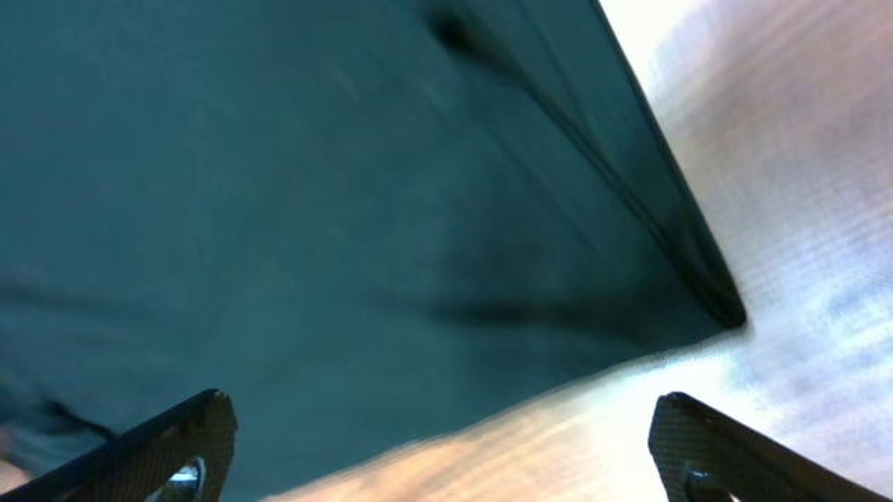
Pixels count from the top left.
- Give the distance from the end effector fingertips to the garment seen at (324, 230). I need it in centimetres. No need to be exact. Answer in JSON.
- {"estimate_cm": 13}
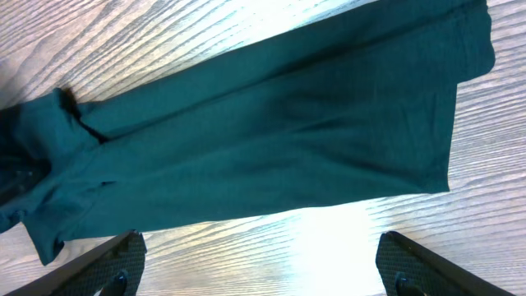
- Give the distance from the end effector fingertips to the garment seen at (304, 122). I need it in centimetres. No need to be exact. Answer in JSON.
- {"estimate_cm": 19}
